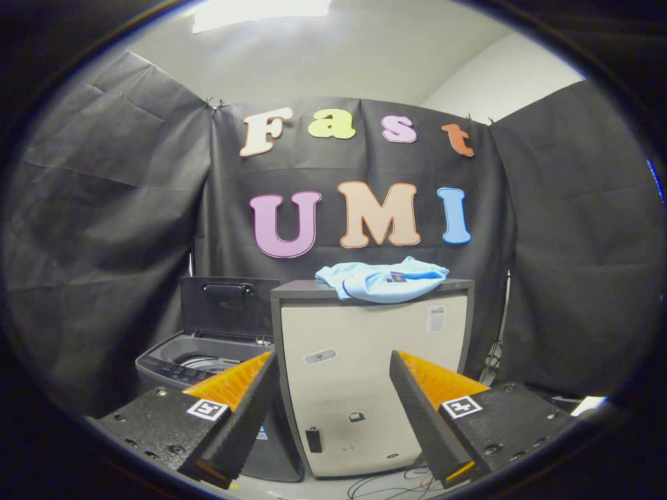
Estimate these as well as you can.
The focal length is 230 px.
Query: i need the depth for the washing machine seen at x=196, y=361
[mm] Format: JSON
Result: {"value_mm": 539}
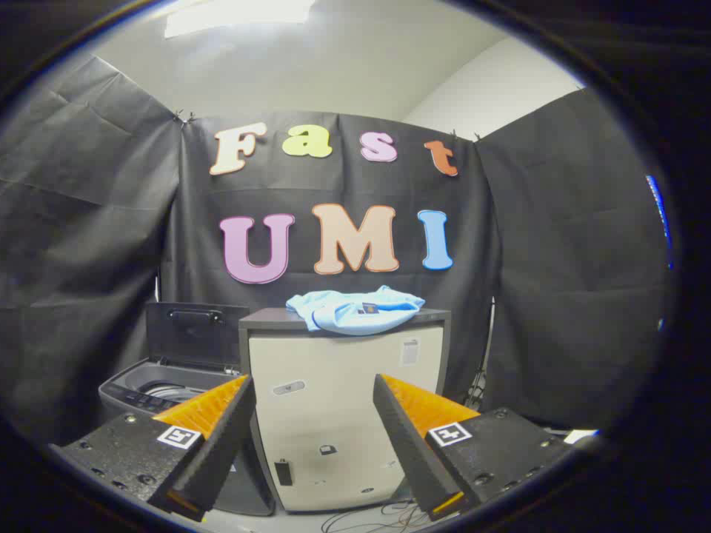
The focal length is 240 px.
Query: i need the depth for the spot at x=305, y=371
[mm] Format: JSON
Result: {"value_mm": 360}
